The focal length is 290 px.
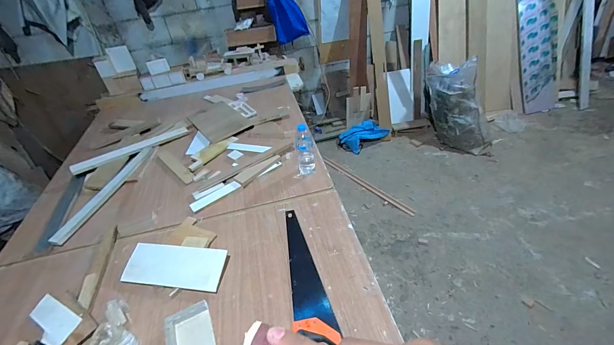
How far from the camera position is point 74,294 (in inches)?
33.42

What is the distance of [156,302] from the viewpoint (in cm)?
81.4

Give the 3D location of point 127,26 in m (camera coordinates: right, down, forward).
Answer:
(-1.301, -1.063, 2.105)

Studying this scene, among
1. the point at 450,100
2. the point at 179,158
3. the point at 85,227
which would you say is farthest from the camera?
the point at 450,100

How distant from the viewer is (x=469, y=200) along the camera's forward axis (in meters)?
1.986

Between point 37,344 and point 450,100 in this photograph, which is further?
point 450,100

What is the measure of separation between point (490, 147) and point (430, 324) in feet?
5.284

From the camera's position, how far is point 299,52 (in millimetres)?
2627

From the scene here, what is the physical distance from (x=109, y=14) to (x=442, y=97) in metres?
2.502

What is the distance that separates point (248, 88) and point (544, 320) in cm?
200.4

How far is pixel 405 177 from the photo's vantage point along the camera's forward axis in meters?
2.213

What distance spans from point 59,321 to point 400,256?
1495 millimetres

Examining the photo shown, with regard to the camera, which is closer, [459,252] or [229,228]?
[229,228]

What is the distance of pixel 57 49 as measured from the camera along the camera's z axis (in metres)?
2.072

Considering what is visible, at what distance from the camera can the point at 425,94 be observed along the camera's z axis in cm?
262.3

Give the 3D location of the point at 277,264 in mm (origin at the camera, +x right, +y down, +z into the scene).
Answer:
(-88, 277, 867)

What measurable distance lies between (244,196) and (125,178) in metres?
0.571

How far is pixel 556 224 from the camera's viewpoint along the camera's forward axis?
1.764 meters

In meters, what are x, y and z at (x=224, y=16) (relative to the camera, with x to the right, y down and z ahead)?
(-0.649, -1.232, 2.292)

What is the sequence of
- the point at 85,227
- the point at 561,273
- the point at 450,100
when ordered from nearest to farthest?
the point at 85,227 < the point at 561,273 < the point at 450,100

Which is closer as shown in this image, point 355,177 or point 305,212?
point 305,212

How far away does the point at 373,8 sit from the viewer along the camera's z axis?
235.0 centimetres

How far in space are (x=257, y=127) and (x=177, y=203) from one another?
53.6cm
